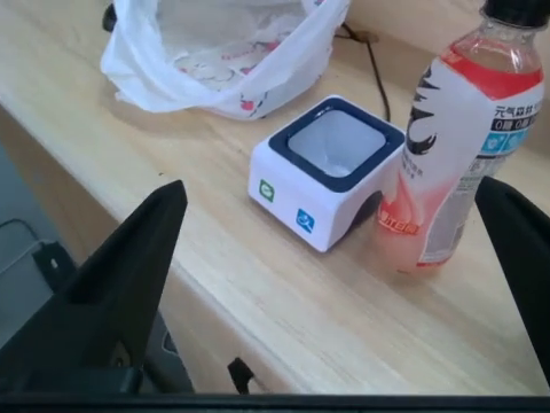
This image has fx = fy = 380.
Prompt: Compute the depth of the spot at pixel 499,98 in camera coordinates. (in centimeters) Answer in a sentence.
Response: In camera coordinates, the spot at pixel 499,98 has a depth of 18 cm.

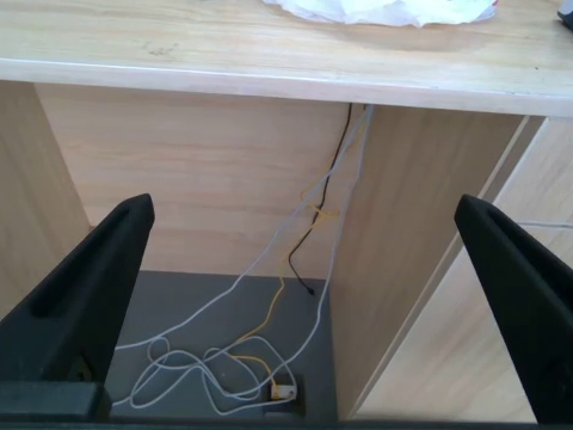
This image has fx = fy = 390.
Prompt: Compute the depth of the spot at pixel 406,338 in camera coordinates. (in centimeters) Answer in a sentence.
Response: In camera coordinates, the spot at pixel 406,338 has a depth of 63 cm.

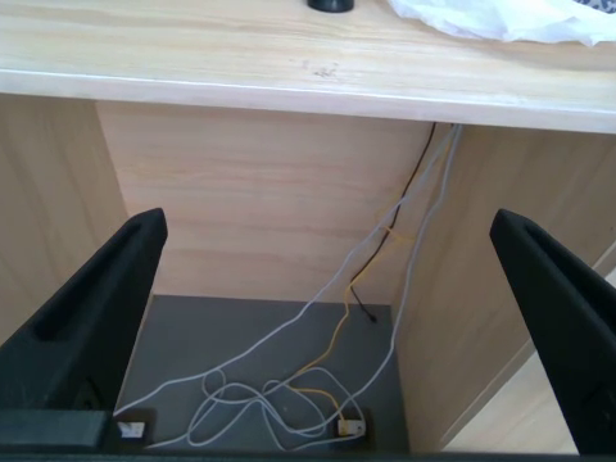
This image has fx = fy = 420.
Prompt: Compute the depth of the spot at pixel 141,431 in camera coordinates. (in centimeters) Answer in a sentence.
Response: In camera coordinates, the spot at pixel 141,431 has a depth of 104 cm.

